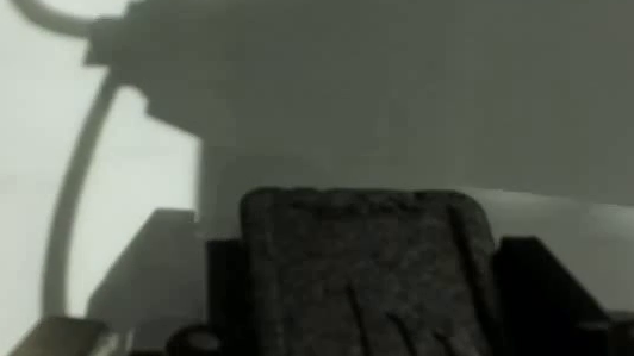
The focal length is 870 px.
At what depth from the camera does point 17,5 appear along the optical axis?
0.382m

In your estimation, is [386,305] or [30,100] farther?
[30,100]

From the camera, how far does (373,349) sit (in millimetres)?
153

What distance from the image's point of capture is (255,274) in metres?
0.163

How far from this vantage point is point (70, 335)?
0.382ft

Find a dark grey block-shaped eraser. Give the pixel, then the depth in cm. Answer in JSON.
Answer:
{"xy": [368, 251], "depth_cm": 16.7}

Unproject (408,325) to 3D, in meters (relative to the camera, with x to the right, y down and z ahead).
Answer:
(0.016, 0.026, 0.157)

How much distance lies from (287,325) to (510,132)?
192 mm

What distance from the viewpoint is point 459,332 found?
0.157m

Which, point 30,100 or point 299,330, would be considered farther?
point 30,100

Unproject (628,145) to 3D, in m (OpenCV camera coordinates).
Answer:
(0.109, -0.011, 0.322)

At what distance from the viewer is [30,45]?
367 millimetres

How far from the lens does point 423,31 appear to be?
1.180ft

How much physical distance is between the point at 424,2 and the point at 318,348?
0.242 meters

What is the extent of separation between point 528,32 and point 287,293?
22.8 centimetres

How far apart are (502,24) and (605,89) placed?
0.161ft

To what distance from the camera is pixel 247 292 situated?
14.6 cm
